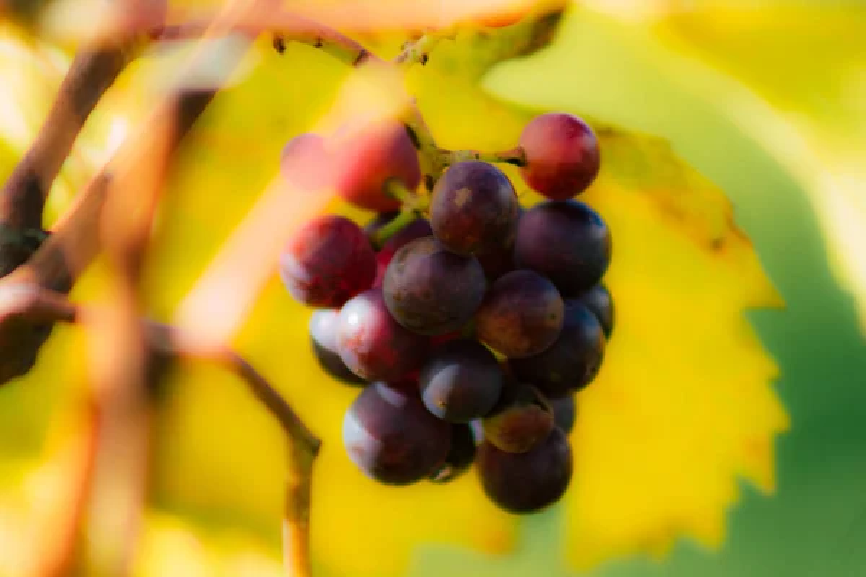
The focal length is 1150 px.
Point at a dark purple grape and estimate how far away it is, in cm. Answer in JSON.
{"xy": [394, 436], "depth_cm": 20.9}
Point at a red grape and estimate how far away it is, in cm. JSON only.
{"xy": [474, 209], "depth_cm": 18.3}
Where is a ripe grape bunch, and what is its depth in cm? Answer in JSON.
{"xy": [456, 303], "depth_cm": 19.2}
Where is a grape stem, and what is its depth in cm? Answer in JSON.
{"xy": [490, 157], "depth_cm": 19.6}
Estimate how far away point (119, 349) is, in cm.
19.0
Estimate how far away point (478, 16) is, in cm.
27.3
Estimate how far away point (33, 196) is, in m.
0.197
